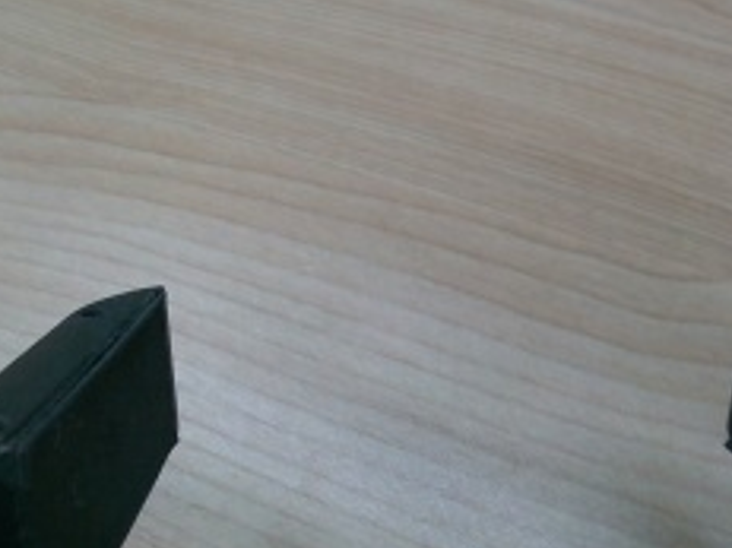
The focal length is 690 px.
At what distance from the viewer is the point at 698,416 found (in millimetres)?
123

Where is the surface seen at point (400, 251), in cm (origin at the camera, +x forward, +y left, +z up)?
(15.2, -0.8, 0.5)

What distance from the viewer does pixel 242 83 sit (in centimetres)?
19.1

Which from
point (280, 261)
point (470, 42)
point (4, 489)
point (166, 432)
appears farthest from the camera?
point (470, 42)

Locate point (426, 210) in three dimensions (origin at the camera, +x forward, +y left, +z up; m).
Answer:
(0.158, -0.014, 0.015)

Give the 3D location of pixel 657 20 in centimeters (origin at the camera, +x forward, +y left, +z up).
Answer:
(18.3, -7.9, 6.9)

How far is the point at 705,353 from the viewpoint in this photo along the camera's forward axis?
0.426 ft

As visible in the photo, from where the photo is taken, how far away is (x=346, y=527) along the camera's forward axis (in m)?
0.122

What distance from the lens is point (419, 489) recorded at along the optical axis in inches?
4.86

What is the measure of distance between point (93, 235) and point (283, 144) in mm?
51

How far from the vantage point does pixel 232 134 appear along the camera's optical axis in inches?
7.09

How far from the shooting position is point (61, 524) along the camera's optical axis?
6.7 cm

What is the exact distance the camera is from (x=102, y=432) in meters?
0.075

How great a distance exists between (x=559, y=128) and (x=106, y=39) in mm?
137

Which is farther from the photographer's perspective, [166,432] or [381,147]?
[381,147]

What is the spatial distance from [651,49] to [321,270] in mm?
106

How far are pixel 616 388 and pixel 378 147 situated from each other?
8.1 centimetres

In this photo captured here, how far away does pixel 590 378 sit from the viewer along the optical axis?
130mm

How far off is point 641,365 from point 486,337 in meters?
0.030

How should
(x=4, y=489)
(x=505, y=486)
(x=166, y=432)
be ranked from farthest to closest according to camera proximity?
(x=505, y=486), (x=166, y=432), (x=4, y=489)

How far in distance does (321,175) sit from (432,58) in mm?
49

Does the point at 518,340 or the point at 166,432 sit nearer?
the point at 166,432
